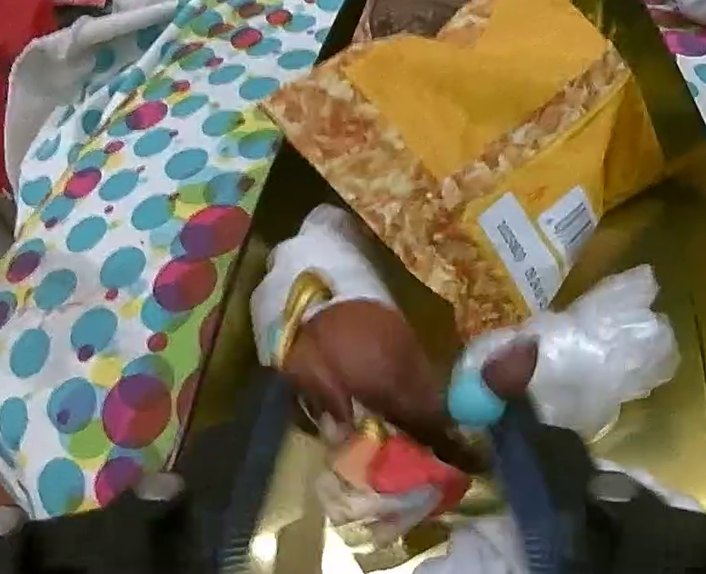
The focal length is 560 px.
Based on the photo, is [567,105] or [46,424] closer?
[567,105]

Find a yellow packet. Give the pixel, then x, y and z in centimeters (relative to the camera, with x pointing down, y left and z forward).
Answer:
[486,113], at (-5.3, -4.1, 16.1)

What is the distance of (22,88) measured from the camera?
0.34m

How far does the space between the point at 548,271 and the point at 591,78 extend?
0.07m

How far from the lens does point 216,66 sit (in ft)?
1.09

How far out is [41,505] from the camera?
0.18 m

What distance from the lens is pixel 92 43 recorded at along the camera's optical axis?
0.36 meters

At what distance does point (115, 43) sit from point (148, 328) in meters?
0.28

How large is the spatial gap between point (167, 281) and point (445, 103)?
14.1cm

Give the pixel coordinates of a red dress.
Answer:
(410, 470)

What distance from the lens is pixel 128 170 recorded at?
284 mm

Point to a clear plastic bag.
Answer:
[604, 349]

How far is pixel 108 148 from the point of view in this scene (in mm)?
300

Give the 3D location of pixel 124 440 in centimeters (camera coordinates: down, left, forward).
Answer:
(5.9, 8.6, 19.3)

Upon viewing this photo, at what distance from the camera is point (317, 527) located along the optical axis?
165mm

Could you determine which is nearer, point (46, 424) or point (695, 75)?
point (46, 424)

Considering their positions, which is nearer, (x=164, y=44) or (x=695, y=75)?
(x=695, y=75)

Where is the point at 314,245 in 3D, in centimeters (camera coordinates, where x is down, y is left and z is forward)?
(-1.2, 1.2, 16.9)

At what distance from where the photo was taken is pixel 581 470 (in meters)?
0.08

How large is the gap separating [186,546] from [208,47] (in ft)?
1.13
